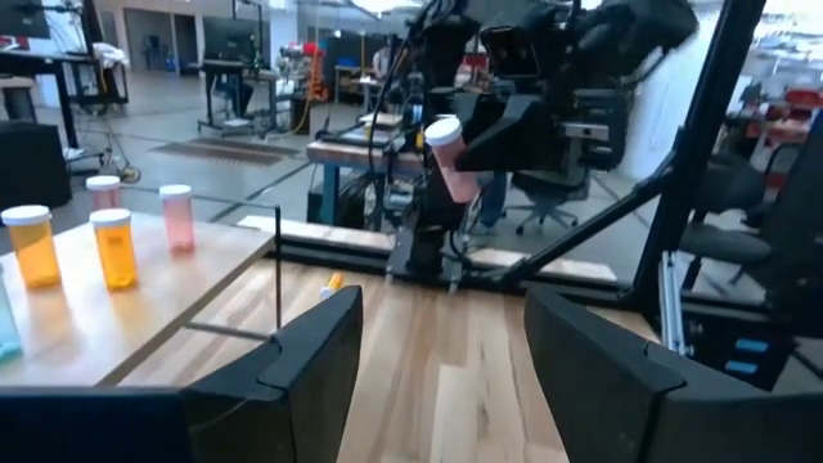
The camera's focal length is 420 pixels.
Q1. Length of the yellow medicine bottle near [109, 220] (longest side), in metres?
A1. 0.065 metres

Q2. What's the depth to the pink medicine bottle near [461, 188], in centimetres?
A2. 33.9 centimetres

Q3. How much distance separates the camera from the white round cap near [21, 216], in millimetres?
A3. 307 millimetres

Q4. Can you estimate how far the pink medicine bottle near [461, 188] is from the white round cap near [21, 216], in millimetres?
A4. 333 millimetres

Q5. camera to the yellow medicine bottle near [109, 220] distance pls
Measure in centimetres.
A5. 31.7 centimetres

